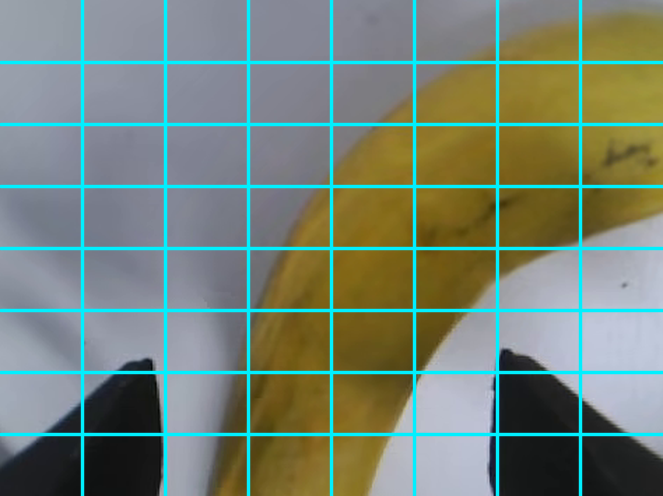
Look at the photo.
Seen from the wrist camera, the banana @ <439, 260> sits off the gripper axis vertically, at 28 millimeters up.
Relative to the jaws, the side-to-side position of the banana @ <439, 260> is 19 millimeters to the right.
